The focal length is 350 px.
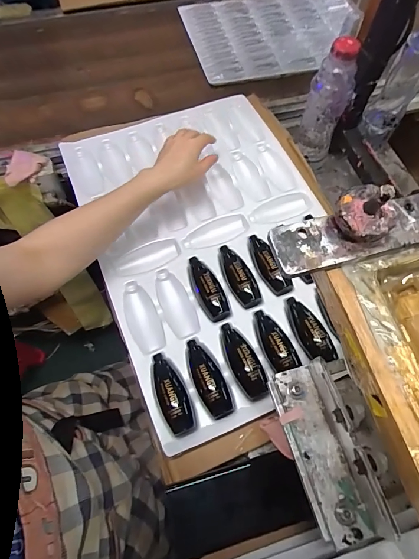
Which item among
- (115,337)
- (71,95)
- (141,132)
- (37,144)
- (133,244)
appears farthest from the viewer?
(115,337)

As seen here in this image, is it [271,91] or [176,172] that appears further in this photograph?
[271,91]

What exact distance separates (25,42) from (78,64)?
19.7 centimetres

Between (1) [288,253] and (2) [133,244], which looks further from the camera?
(2) [133,244]

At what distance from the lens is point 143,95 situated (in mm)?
820

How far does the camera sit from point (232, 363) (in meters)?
0.498

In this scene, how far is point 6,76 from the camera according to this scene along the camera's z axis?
0.889 m

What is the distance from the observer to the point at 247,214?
578 millimetres

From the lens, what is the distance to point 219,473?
1.383 feet

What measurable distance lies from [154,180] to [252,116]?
0.985ft

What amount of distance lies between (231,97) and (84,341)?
1085 mm

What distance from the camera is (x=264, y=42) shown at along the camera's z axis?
892mm

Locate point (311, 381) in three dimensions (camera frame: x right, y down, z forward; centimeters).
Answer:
(9.6, 9.5, 32.8)

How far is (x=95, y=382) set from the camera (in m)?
0.666

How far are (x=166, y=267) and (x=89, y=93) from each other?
0.553 meters

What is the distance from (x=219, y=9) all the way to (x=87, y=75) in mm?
407

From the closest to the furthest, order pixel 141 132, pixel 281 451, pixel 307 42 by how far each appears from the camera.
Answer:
pixel 281 451 < pixel 141 132 < pixel 307 42

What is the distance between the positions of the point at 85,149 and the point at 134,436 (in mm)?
529

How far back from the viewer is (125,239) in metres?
0.557

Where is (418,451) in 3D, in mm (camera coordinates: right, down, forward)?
(95, 78, 160)

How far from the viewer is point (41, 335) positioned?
1371mm

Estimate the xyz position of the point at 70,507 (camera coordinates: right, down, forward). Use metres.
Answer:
(-0.134, 0.220, 0.339)
